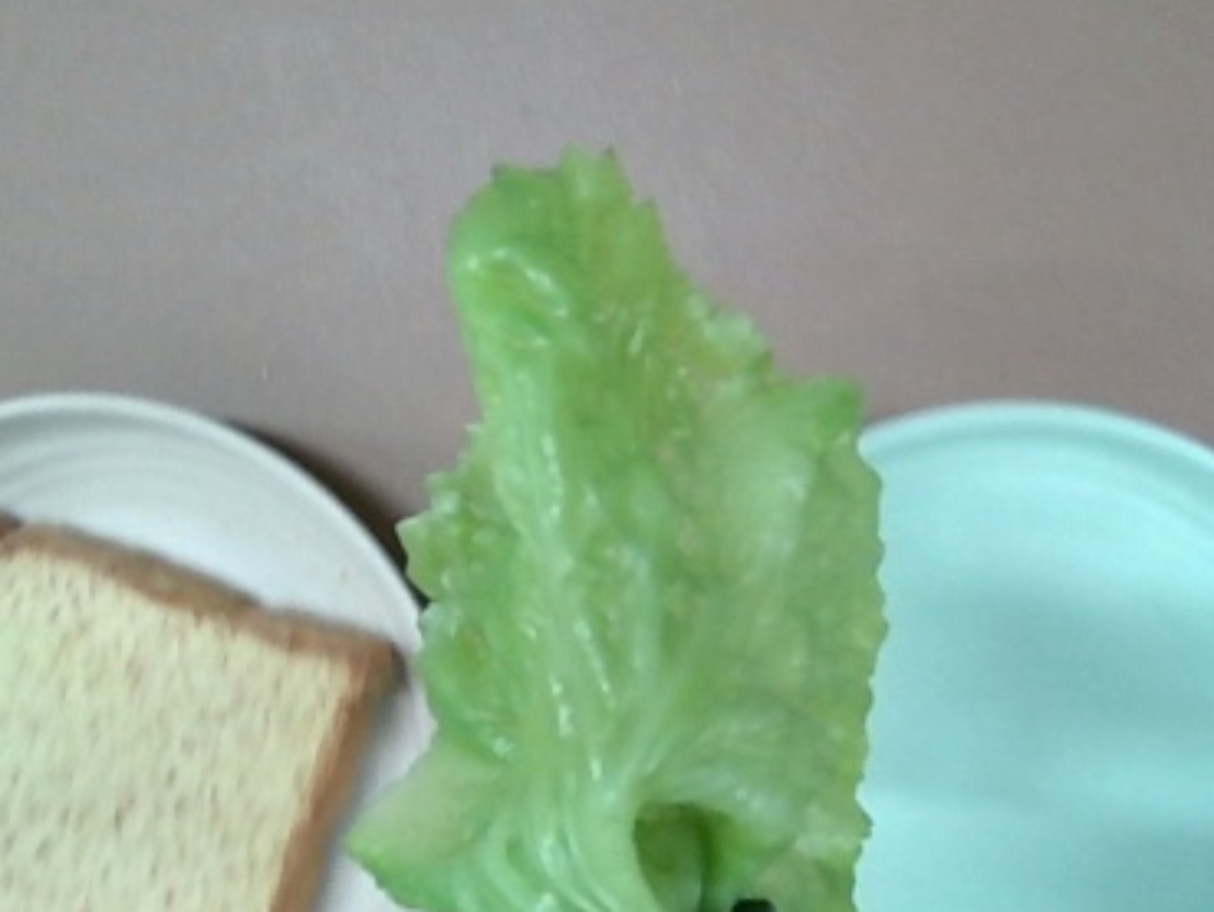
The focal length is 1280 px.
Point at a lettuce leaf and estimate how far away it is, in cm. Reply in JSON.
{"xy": [646, 558], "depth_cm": 14.0}
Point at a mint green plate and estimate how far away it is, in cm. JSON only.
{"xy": [1149, 864], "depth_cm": 32.8}
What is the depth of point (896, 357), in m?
0.33
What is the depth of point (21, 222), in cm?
34.6
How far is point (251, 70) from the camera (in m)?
0.34
